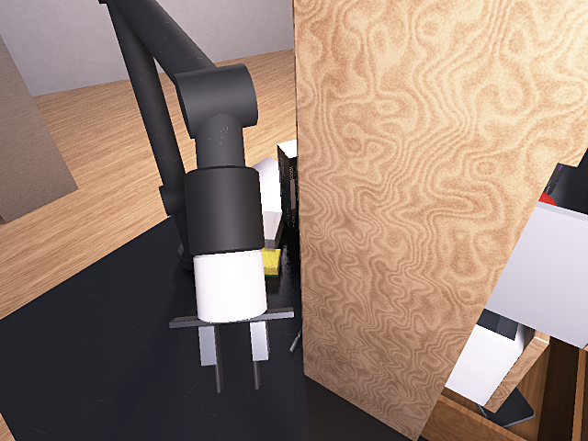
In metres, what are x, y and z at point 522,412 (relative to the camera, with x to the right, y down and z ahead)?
(0.343, 0.288, 0.552)

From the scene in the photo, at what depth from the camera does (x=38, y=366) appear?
0.651m

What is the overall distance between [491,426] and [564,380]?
0.166 m

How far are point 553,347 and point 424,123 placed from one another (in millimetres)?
574

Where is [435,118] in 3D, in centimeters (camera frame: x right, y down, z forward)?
(9.8, -7.1, 25.5)

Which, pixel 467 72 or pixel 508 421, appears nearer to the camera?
pixel 467 72

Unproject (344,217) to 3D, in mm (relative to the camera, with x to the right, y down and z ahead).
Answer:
(50, -3, 358)

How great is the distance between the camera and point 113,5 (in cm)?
55.3

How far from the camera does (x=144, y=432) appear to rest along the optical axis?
1.847 feet

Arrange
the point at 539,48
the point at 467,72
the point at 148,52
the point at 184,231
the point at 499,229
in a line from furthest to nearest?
the point at 184,231 → the point at 148,52 → the point at 499,229 → the point at 467,72 → the point at 539,48

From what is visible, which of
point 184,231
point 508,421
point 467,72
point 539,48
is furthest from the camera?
point 184,231

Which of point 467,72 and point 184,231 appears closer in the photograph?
point 467,72

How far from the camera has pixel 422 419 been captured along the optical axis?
0.493 m

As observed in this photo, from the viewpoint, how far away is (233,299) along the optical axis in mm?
320

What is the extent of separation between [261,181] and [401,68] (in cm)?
83.4

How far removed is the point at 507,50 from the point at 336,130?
131mm

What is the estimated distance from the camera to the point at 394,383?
48.1 centimetres

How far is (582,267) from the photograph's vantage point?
0.879 ft

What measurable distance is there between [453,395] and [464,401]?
17mm

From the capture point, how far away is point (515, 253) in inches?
11.44

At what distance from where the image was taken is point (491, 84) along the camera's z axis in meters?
0.224

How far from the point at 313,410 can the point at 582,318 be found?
1.360 feet

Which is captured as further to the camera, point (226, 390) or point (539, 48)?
point (226, 390)
